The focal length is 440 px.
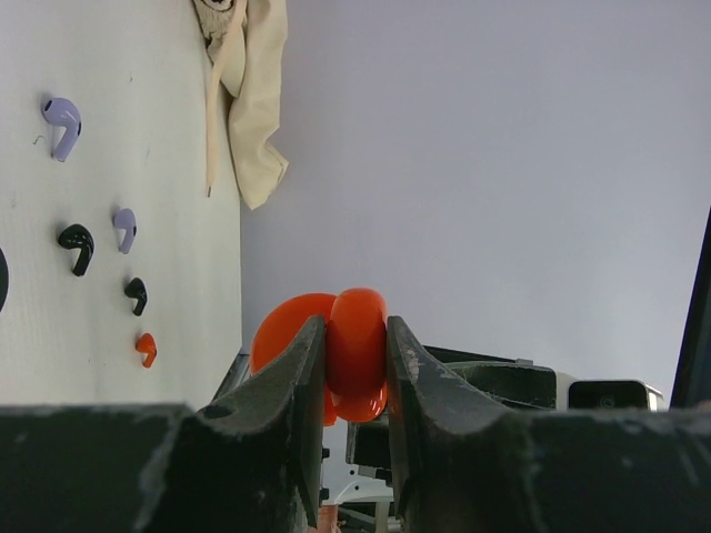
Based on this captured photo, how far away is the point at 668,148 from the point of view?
0.80 metres

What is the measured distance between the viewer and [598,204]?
814 millimetres

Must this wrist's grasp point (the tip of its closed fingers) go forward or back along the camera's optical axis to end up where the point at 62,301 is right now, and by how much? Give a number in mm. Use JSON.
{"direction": "forward", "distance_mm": 95}

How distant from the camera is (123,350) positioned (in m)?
0.32

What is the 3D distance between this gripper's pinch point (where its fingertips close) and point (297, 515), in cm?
7.5

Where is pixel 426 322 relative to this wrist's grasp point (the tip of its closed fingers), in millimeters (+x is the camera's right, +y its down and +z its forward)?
(125, 91, 689)

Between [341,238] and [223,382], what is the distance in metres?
0.32

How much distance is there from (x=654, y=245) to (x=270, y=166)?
0.74m

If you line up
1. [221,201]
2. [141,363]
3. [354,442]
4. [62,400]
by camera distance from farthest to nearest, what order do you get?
1. [221,201]
2. [141,363]
3. [62,400]
4. [354,442]

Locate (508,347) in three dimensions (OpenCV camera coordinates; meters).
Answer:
(0.288, 0.161, 0.853)

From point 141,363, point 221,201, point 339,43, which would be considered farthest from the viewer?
point 339,43

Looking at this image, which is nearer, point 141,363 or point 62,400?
point 62,400

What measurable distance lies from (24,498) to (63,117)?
0.842 feet

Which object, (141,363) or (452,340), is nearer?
(141,363)

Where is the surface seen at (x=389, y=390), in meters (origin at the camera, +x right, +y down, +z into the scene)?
(0.008, 0.038, 0.132)

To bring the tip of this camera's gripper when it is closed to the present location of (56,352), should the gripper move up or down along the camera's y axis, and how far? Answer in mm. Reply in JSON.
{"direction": "down", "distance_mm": 29}

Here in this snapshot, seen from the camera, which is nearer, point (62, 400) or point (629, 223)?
point (62, 400)

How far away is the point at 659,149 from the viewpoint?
80.1cm

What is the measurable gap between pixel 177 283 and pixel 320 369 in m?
0.36

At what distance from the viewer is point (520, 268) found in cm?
82.7

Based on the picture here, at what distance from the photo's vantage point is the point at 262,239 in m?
0.80

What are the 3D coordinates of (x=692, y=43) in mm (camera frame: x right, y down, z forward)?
(593, -399, 771)

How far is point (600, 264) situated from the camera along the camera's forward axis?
83.4 centimetres

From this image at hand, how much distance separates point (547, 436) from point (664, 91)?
98.2 centimetres

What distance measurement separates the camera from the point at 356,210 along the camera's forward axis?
79.6cm

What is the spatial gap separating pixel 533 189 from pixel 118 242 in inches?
27.99

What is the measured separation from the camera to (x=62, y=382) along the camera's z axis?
0.24 m
